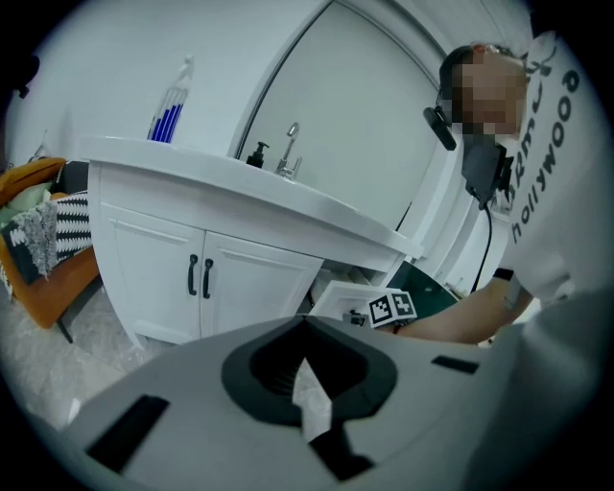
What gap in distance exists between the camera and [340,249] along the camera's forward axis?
380 millimetres

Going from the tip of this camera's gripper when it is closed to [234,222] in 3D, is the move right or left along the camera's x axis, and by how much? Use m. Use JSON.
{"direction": "left", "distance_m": 0.155}

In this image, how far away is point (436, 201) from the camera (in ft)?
3.75

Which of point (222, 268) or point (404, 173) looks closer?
point (222, 268)

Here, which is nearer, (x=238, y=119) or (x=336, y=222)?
(x=336, y=222)

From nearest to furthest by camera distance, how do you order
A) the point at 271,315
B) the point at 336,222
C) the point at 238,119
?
the point at 336,222, the point at 271,315, the point at 238,119

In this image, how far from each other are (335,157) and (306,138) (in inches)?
9.37

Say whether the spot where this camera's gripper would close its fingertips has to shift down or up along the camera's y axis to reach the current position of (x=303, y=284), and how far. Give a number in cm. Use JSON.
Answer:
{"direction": "down", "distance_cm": 5.5}

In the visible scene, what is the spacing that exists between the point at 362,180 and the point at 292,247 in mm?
998

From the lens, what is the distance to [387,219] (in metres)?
1.31

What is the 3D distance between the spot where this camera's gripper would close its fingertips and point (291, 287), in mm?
297

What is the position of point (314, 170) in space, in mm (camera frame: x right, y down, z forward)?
(45, -518, 909)

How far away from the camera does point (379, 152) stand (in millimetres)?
967

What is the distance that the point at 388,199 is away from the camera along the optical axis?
1.21 m

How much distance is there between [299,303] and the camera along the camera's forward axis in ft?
1.43

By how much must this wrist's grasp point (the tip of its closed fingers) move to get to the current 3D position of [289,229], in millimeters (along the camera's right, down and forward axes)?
(-48, -90, 202)

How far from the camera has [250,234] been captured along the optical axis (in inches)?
11.57

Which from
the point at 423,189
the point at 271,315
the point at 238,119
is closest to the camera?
the point at 271,315

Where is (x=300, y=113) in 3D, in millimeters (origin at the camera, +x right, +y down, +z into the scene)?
(-42, -822, 705)

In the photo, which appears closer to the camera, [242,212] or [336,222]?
[242,212]

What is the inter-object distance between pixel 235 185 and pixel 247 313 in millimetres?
355

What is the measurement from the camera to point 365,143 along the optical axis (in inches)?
35.54

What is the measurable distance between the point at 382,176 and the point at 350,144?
1.326ft

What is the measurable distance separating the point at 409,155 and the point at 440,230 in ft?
4.49

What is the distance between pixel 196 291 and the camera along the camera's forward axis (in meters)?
0.31

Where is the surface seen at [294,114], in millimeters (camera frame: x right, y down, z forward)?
(-83, -809, 699)

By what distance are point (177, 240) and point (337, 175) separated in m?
1.01
